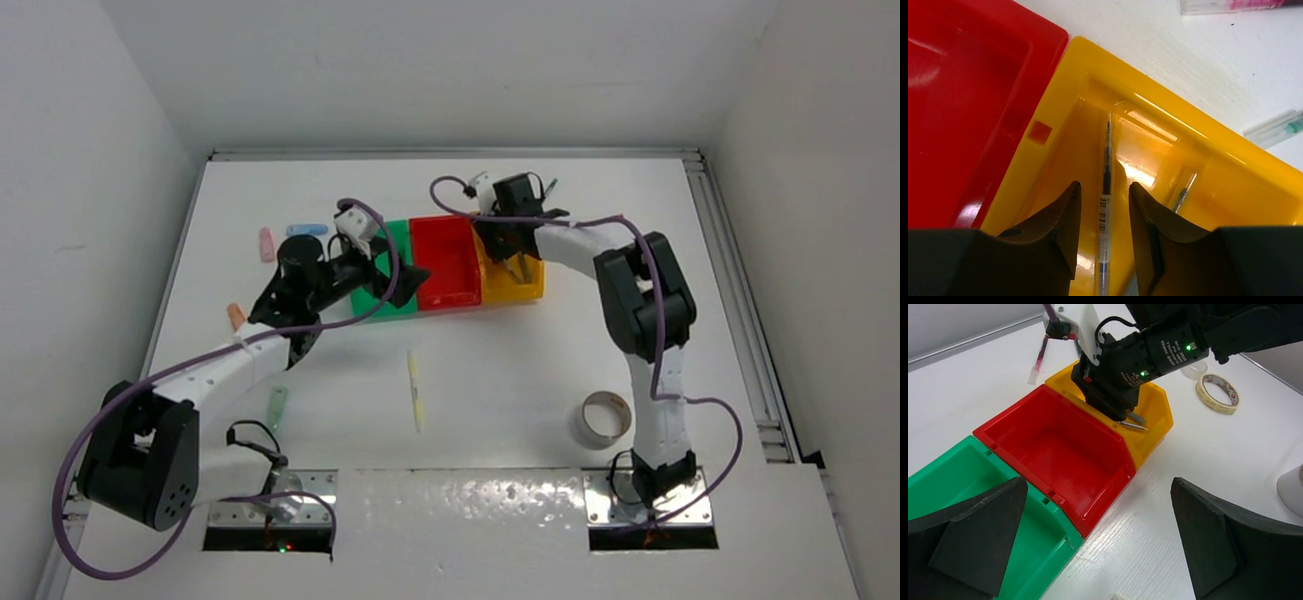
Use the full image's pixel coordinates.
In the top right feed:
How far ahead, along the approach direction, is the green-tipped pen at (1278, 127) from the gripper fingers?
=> 4.5cm
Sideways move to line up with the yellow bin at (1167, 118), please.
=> Right by 2.5cm
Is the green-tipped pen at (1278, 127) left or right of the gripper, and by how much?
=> Right by 12.5cm
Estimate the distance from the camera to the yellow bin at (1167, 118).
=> 9.4cm
